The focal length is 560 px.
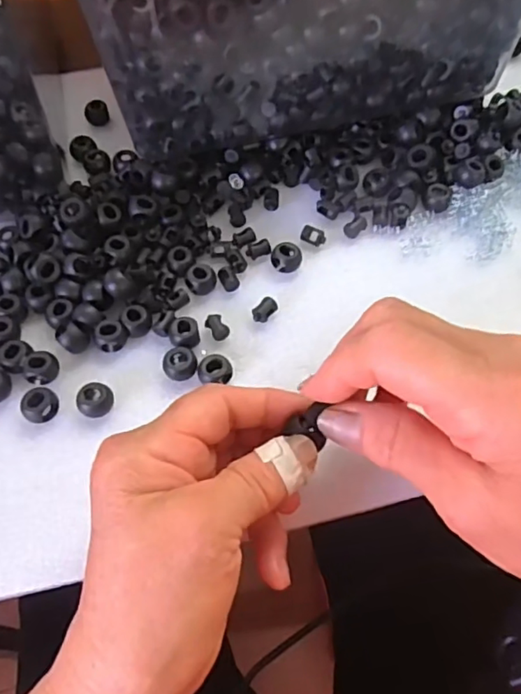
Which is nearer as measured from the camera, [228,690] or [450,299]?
[450,299]

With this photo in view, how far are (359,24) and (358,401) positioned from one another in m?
0.228

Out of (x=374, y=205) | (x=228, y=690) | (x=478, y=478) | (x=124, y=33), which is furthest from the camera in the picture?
(x=228, y=690)

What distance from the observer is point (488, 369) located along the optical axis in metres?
0.173

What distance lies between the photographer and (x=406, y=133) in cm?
35.8

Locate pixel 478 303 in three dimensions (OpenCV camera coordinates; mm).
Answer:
(122, -24, 313)

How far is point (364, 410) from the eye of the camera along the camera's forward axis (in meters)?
0.212

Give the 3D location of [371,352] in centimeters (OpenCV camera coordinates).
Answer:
(3.7, 0.2, 18.8)

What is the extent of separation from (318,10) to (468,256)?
160 mm

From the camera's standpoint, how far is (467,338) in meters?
0.190

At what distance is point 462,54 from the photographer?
0.350 metres

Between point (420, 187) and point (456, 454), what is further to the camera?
point (420, 187)

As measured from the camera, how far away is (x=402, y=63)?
0.342m

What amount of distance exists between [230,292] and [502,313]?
15.2cm

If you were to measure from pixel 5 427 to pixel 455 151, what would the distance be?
0.313 metres

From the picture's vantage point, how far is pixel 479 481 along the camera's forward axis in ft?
0.576

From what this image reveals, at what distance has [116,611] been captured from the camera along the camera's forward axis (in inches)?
7.03

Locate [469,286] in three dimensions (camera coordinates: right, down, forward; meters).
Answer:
(0.120, -0.035, 0.320)

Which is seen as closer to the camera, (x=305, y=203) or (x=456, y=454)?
(x=456, y=454)

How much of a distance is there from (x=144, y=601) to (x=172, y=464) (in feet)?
0.151

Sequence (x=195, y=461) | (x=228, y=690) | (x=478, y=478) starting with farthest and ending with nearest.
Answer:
(x=228, y=690), (x=195, y=461), (x=478, y=478)

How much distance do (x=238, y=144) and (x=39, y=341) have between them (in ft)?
0.578

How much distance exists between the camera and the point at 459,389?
0.174m
